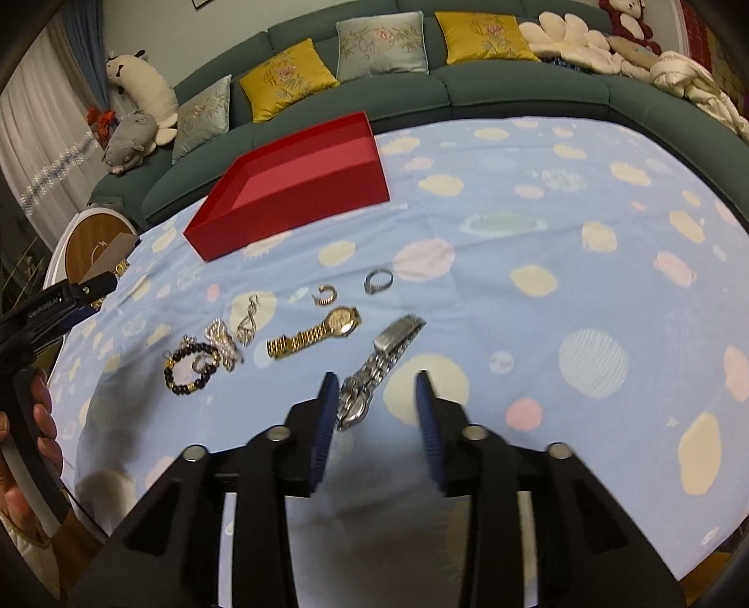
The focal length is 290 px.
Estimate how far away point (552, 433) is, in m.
0.116
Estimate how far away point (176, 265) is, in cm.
34.4
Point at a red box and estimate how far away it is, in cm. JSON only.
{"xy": [334, 176], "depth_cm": 25.4}
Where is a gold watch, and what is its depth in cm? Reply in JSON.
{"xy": [341, 319], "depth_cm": 19.6}
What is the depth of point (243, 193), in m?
0.419
